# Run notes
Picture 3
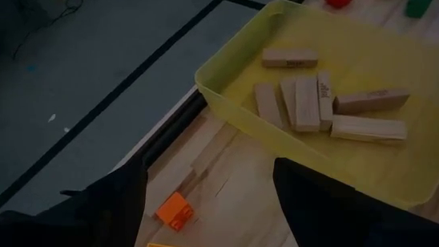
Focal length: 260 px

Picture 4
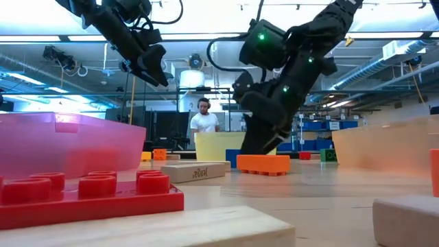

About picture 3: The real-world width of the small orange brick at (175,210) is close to 1.2 in.
